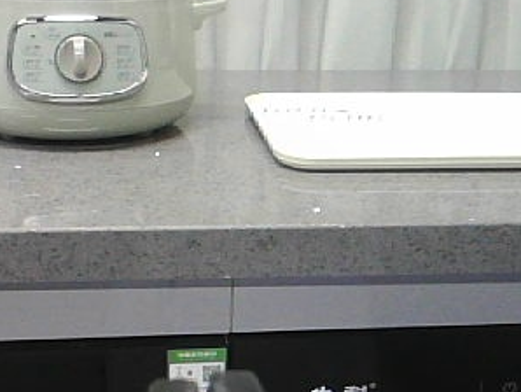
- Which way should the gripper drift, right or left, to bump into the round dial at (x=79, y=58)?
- Left
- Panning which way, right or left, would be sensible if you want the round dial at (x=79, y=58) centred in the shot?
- Left
